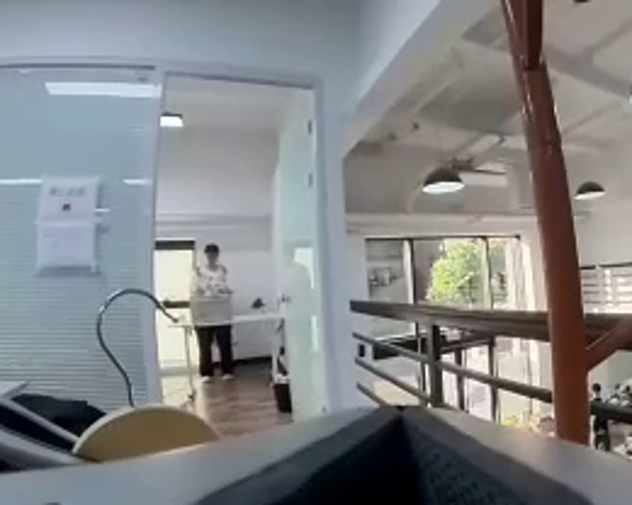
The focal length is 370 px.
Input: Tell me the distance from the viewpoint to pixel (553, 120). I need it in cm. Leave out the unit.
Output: 27.4
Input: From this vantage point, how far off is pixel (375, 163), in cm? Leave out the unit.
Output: 546.1
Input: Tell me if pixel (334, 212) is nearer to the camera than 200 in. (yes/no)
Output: Yes
